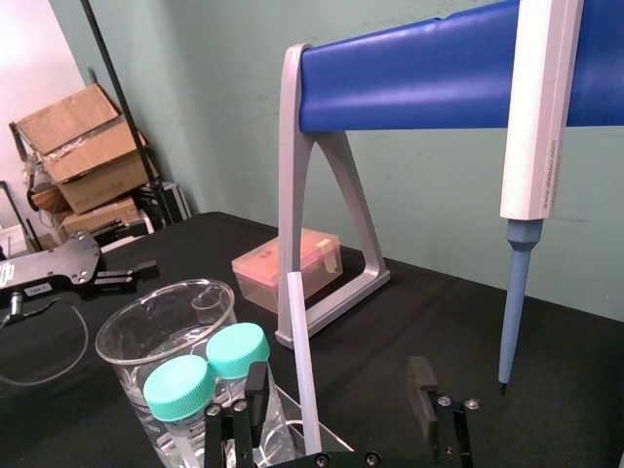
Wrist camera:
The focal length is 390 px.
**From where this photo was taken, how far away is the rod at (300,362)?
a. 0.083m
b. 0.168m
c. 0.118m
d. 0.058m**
b. 0.168m

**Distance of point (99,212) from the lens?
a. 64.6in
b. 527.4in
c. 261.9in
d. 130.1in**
a. 64.6in

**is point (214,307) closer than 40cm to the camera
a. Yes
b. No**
a. Yes

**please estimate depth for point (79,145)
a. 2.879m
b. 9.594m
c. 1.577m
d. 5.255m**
c. 1.577m

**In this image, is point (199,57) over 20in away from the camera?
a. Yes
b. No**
a. Yes

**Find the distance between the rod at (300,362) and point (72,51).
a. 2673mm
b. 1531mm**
a. 2673mm

